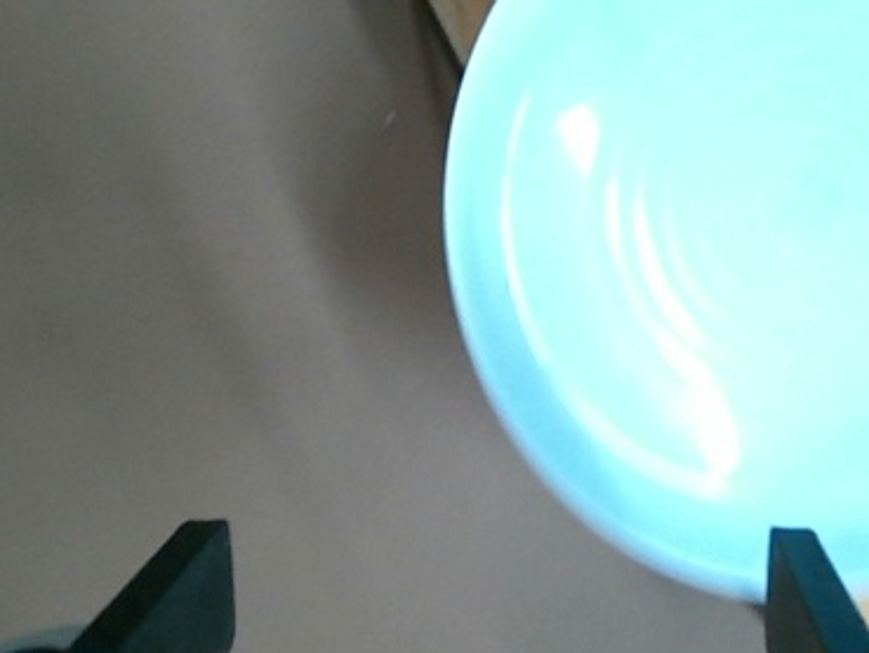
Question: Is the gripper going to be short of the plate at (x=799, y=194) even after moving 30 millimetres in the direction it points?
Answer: yep

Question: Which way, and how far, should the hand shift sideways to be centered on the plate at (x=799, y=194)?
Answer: Maybe 2.7 inches to the right.

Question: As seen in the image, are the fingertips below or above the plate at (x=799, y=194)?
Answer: The fingertips appear below the plate at (x=799, y=194) in the image.

